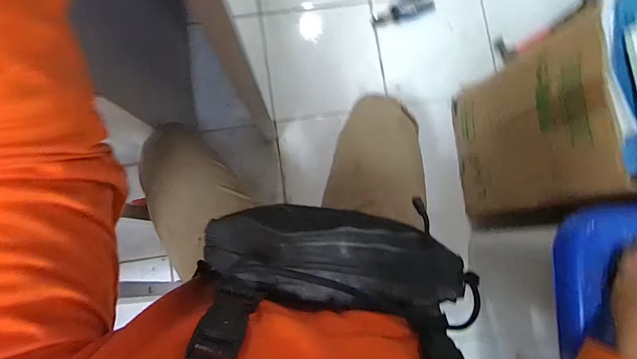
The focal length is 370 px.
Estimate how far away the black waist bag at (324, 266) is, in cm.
33.4
